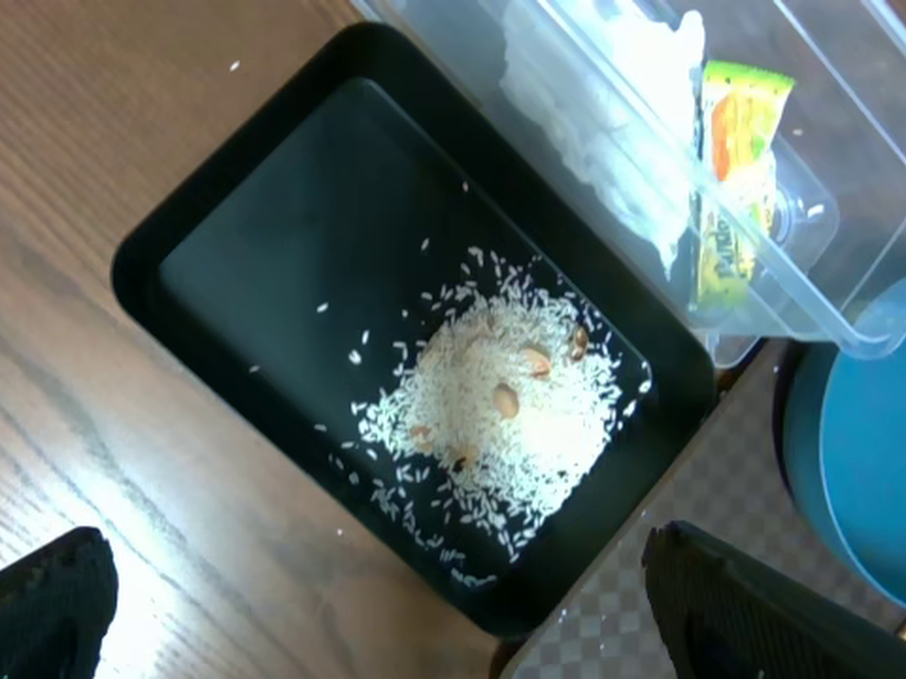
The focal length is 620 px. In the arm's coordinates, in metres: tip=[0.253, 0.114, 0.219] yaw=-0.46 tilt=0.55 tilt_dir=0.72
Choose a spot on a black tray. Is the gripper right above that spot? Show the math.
Black tray: pixel (369, 166)
Going straight down, the gripper lands at: (275, 426)
Gap right in the image ≈ 0.047 m
Gap up in the image ≈ 0.139 m
Image right, in the arm's axes = (cos(yaw), sin(yaw)) = (cos(-0.46), sin(-0.46)) = (0.896, -0.444)
Image up, in the arm's axes = (-sin(yaw), cos(yaw)) = (0.444, 0.896)
Move = gap right × image right + gap up × image up = 0.047 × (0.896, -0.444) + 0.139 × (0.444, 0.896) = (0.104, 0.104) m
Target = tip + move = (0.253, 0.114) + (0.104, 0.104) = (0.357, 0.218) m
Length of the move = √(0.104² + 0.104²) = 0.147 m
Lined up (within 0.02 m)? 0.147 ≥ 0.02, so no
